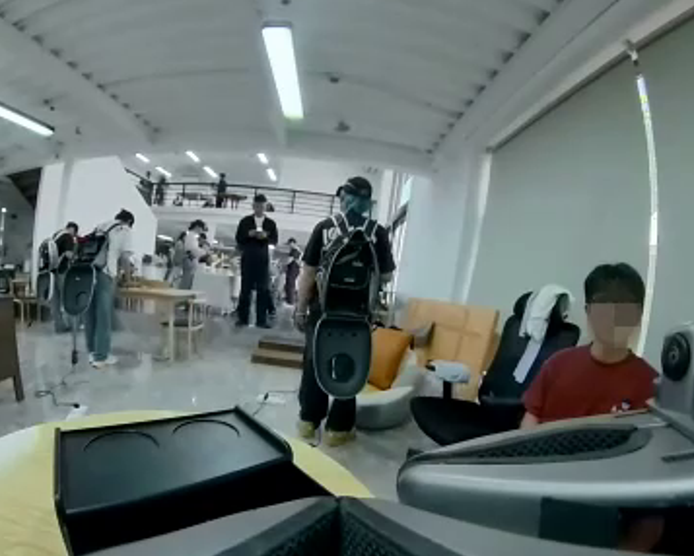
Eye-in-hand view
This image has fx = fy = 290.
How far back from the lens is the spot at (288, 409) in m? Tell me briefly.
About 2.19m from the camera.

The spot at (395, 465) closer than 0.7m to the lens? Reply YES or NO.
NO.

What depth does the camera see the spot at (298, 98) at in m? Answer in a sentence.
It's roughly 2.62m from the lens.

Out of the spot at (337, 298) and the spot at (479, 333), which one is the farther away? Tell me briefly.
the spot at (479, 333)

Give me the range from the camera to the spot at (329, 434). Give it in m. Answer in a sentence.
I'd estimate 1.80m.

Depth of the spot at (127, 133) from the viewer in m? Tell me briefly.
Estimated at 3.60m.

